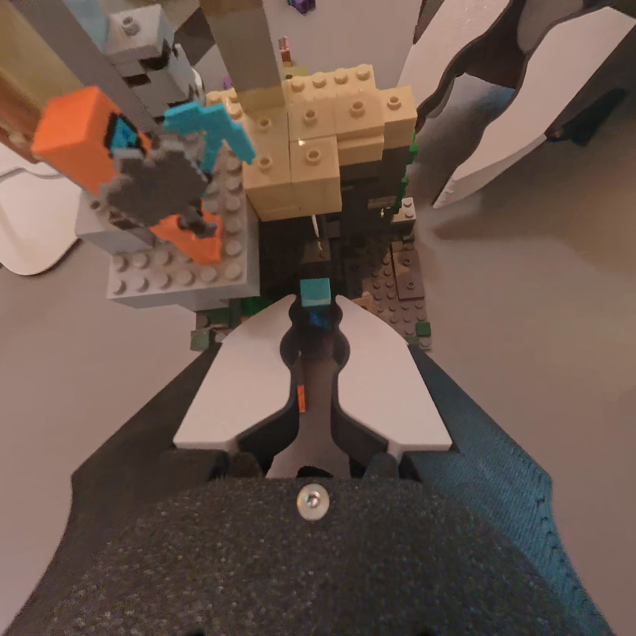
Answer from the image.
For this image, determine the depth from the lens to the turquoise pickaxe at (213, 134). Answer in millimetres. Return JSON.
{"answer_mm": 60}

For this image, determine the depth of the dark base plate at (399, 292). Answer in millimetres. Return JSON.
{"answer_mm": 171}

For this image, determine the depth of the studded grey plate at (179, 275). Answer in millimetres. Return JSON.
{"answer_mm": 83}

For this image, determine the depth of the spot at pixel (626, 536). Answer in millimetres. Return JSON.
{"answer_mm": 135}

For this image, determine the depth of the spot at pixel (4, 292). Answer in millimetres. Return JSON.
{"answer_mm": 209}

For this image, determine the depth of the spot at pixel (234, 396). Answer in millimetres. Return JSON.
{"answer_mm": 74}

